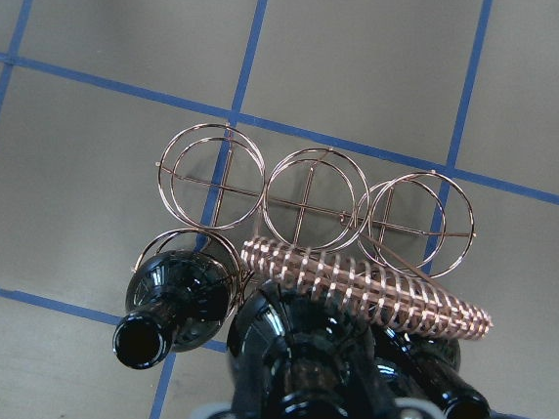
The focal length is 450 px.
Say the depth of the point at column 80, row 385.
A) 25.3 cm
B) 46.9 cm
B
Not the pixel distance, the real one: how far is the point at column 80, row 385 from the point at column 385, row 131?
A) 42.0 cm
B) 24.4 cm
A
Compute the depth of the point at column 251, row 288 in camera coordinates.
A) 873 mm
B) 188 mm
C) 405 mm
C
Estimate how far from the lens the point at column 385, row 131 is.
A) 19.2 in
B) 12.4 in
A
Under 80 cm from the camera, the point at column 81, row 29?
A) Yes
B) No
A
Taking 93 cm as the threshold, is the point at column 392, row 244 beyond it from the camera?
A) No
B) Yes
A
